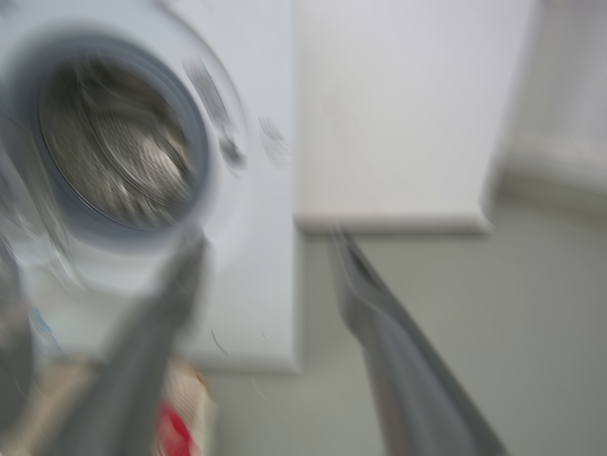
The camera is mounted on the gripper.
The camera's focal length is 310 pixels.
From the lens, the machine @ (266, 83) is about 0.395 m away.
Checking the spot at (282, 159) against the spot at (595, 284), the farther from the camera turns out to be the spot at (595, 284).
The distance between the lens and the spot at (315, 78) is 0.925 m.
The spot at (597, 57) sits 1.206 m from the camera.
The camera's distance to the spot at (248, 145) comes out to 0.446 m.
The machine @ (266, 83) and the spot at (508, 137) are 1.426 m apart.
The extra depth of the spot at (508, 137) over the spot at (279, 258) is 0.932 m.
